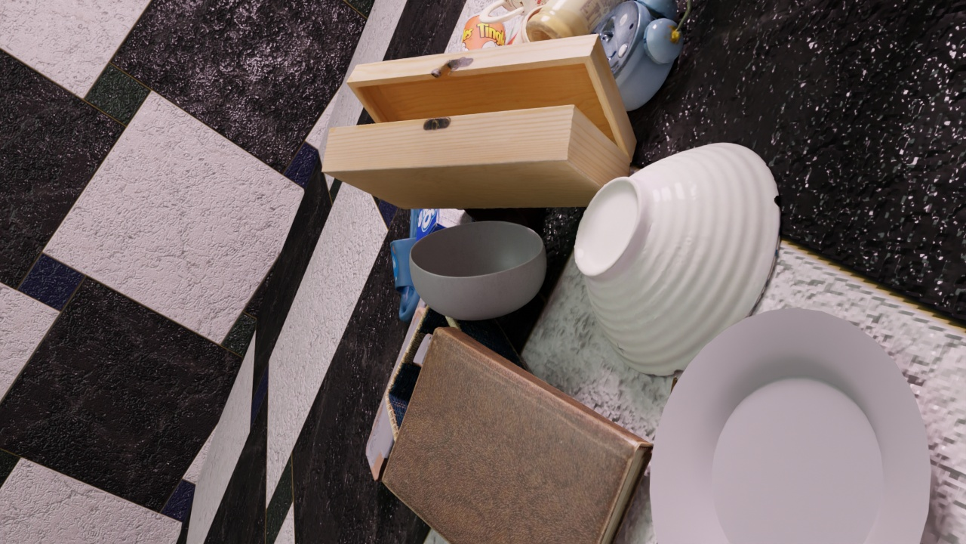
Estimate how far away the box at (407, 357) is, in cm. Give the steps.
Edges: (427, 305), (371, 472)
Physical size ≈ 22.3 cm
Size in pixels = √((427 − 371)² + (472 − 305)²) = 176 px
Focal length ≈ 690 px
Distance from the camera = focal length × physical size / size in pixels = 690 × 22.3 / 176 = 87.4 cm
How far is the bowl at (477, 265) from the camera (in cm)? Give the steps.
Edges: (409, 270), (546, 270)
Physical size ≈ 13.4 cm
Size in pixels = 546 − 409 = 137 px
Distance from the camera = focal length × physical size / size in pixels = 690 × 13.4 / 137 = 67.5 cm
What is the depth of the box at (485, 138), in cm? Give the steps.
Edges: (323, 154), (627, 115)
Physical size ≈ 27.7 cm
Size in pixels = √((627 − 323)² + (154 − 115)²) = 306 px
Distance from the camera = focal length × physical size / size in pixels = 690 × 27.7 / 306 = 62.5 cm
